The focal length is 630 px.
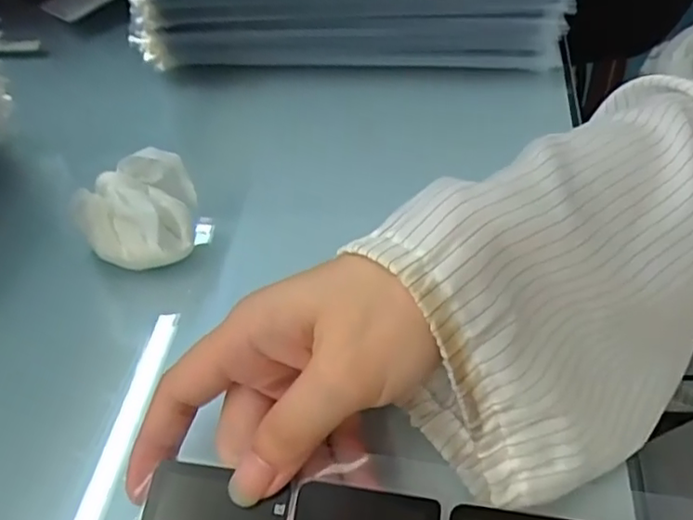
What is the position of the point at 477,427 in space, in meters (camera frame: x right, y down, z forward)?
(0.044, 0.056, 0.212)

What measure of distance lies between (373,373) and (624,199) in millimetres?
128

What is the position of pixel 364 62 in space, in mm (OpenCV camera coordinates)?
(12, -134, 429)

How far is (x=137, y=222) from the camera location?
0.298 meters

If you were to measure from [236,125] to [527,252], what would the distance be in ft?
1.089

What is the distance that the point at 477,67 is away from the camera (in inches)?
16.74

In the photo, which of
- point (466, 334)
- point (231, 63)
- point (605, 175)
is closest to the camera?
point (466, 334)

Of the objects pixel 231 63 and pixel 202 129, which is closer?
pixel 231 63

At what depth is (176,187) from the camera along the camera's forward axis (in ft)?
1.066

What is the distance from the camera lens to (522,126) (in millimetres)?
486

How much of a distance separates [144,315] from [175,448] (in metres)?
0.350

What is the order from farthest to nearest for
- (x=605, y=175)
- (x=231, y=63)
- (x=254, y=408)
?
(x=231, y=63) → (x=605, y=175) → (x=254, y=408)

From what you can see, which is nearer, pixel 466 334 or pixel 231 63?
pixel 466 334

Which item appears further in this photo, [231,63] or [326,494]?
[231,63]

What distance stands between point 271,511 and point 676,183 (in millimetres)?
204

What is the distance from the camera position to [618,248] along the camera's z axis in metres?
0.239

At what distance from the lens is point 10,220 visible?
0.516 meters

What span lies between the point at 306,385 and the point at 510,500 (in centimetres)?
8.5

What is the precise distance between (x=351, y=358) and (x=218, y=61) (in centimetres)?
30.7

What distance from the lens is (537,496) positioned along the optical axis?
22.2 centimetres

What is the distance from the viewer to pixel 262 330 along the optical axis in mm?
210

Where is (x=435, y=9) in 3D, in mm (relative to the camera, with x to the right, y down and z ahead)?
(56, -158, 401)

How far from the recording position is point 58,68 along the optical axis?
1.601ft
